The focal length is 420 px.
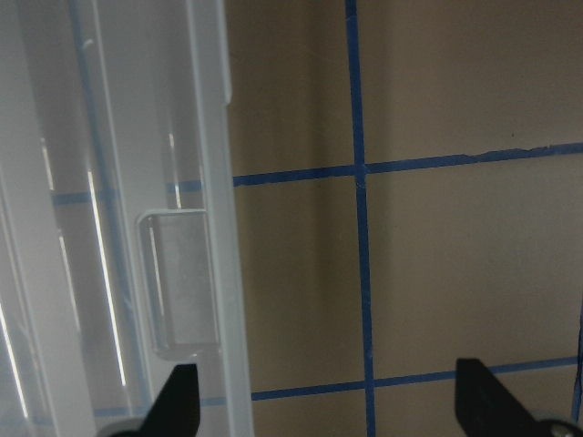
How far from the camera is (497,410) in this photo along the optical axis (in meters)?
0.115

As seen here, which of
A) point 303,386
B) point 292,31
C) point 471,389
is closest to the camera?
point 471,389

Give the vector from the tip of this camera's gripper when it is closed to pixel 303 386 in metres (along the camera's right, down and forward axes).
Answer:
(0.000, 0.128, 0.308)

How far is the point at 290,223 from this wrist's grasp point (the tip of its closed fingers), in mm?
266

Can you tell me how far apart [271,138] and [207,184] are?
0.652 ft

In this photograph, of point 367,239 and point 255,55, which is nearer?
point 255,55

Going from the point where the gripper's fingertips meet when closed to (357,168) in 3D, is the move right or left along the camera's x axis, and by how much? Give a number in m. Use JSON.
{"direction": "right", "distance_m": 0.050}

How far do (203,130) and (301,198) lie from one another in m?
0.215

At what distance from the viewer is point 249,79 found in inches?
15.15

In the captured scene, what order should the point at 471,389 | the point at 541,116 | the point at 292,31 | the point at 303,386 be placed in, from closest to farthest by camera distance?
the point at 471,389, the point at 292,31, the point at 541,116, the point at 303,386

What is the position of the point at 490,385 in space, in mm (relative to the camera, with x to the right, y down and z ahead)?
(58, 49, 124)

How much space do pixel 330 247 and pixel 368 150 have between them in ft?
0.337

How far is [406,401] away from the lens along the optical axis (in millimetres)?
479

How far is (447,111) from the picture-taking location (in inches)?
15.76

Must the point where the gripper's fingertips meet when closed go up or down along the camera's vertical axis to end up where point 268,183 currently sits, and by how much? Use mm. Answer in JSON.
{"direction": "up", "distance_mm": 92}

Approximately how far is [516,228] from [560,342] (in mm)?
151

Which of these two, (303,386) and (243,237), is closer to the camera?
(243,237)

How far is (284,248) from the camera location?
1.400 feet

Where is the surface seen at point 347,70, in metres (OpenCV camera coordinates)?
(0.049, -0.135, 0.387)

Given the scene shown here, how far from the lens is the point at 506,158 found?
0.414 meters

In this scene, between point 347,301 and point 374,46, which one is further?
point 347,301

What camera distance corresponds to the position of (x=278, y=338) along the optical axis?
0.451 metres

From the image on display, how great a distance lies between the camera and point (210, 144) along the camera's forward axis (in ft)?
0.671

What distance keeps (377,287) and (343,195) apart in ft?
0.346

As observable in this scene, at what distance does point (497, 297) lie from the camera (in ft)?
1.482

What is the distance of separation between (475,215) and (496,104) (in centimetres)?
10.9

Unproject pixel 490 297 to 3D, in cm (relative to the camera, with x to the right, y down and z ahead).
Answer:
(21.0, 8.4, 45.1)
